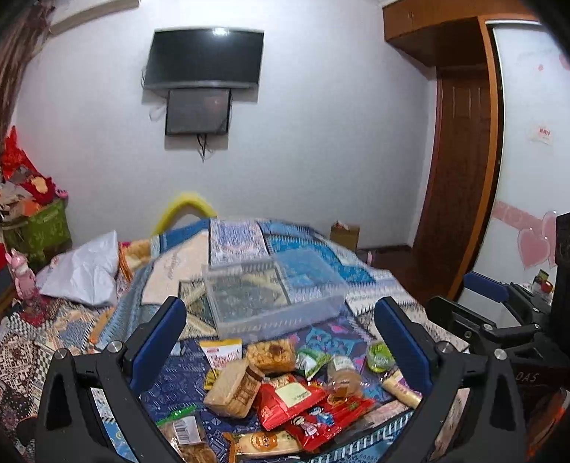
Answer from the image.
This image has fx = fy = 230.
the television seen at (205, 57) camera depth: 40.0 in
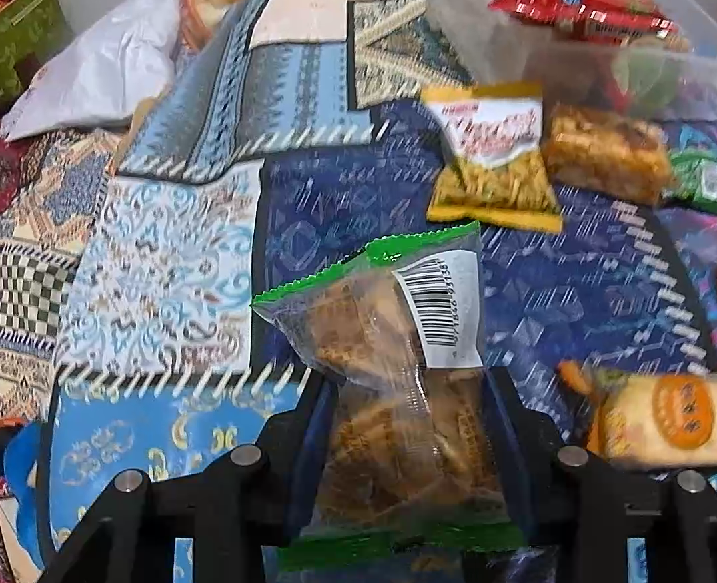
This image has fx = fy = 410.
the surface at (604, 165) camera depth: 7.0 in
